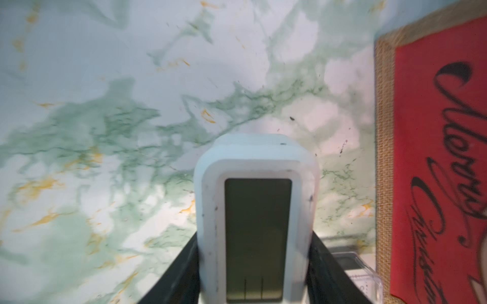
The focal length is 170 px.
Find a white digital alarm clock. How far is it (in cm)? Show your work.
Position in the image: (257, 163)
Endpoints: (196, 218), (313, 218)
Size in pixels = 313 - 196 = 117 px
True size ~ 5.0 cm
Depth = focal length * true size / size in pixels = 170 * 5.0 / 117 = 7.3 cm
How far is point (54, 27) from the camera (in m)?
0.11
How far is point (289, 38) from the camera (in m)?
0.13
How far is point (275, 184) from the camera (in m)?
0.07
